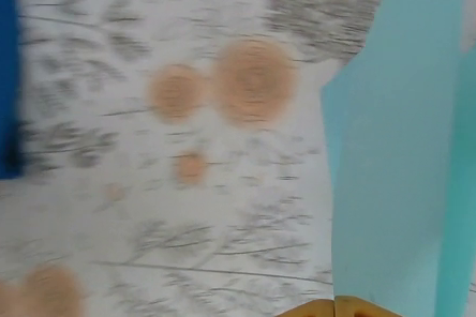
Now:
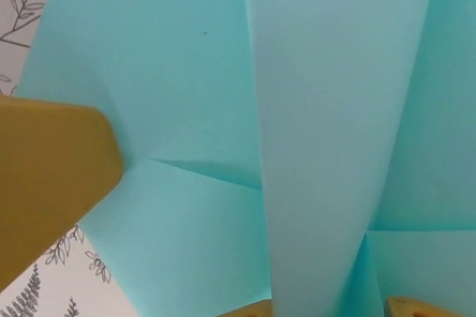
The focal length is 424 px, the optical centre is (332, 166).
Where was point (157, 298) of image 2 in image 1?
out of view
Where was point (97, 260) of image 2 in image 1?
out of view
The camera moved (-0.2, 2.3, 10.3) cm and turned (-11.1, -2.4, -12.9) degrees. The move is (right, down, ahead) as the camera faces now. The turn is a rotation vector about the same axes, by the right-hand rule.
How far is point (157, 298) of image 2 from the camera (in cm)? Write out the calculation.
Same point in image 1: out of view, so can't triangulate
Depth by eye ≈ 12.7 cm
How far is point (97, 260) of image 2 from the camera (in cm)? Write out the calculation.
Same point in image 1: out of view, so can't triangulate
Depth by eye ≈ 13.3 cm
